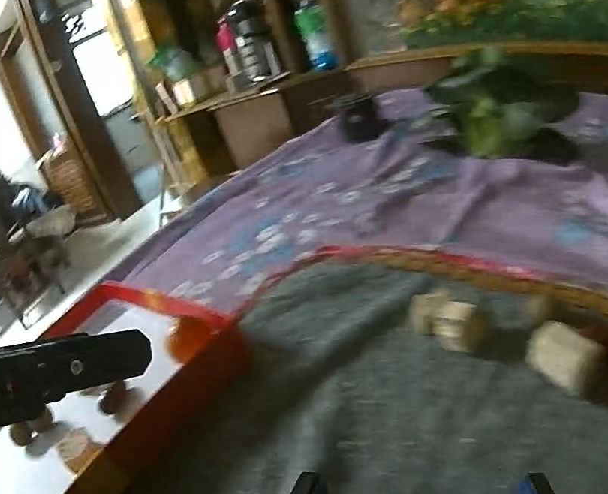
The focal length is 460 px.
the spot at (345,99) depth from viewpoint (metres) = 0.618
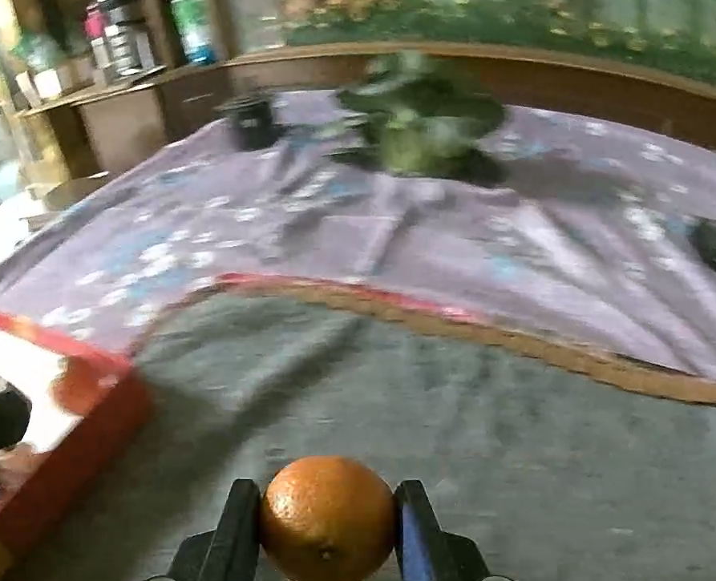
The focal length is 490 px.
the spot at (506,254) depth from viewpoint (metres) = 0.330
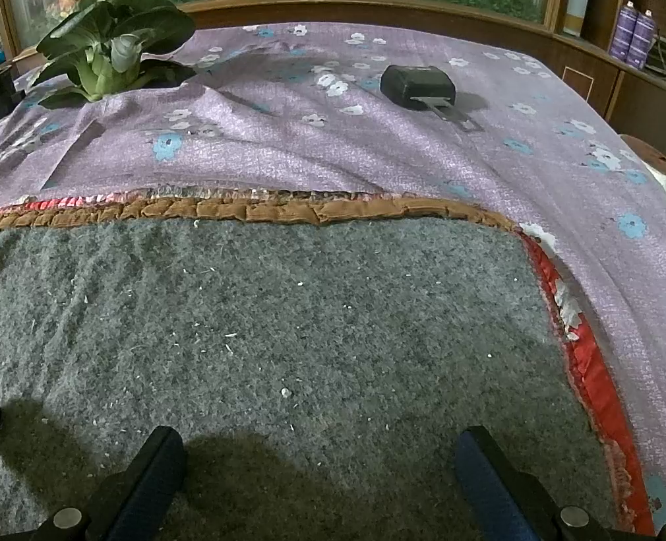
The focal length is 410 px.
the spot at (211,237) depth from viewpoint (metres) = 0.171
